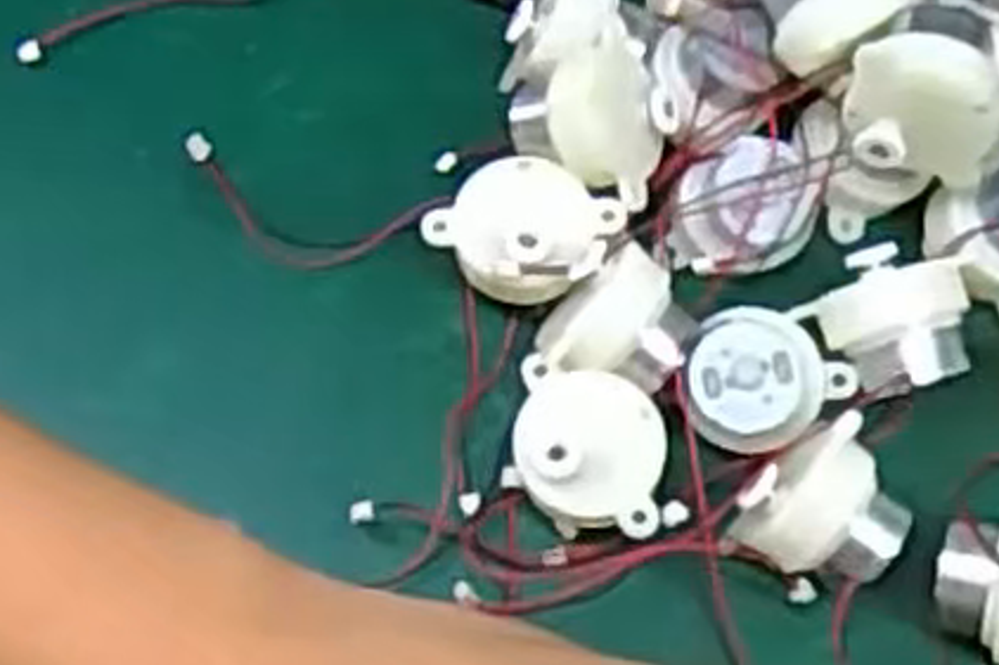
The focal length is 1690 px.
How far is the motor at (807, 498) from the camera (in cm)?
36.2
